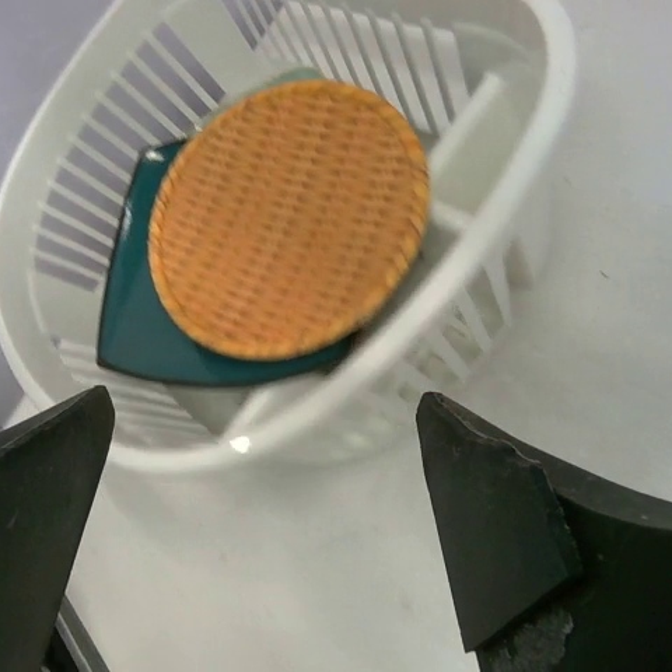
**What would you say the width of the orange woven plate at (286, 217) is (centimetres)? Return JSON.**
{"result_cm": 17.7}

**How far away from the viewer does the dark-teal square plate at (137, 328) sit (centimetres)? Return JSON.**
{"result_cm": 35.6}

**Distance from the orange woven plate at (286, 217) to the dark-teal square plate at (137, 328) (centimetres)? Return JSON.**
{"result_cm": 11.9}

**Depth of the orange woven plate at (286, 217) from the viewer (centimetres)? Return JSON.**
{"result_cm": 33.5}

